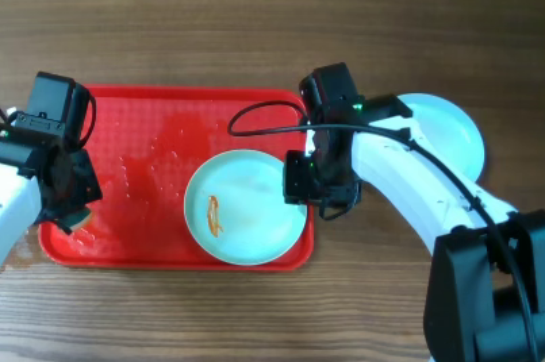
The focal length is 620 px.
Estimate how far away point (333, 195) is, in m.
0.80
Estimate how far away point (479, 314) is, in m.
0.47
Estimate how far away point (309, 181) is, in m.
0.80
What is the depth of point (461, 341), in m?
0.47
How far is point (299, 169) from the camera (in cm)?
80.9
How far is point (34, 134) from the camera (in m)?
0.56
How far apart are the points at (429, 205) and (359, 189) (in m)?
0.30
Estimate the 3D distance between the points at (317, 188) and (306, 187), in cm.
1.9
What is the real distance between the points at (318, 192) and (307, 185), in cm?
1.8
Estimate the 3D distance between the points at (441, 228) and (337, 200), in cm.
31.3
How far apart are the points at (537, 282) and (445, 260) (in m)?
0.07
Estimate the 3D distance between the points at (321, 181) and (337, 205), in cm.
7.1
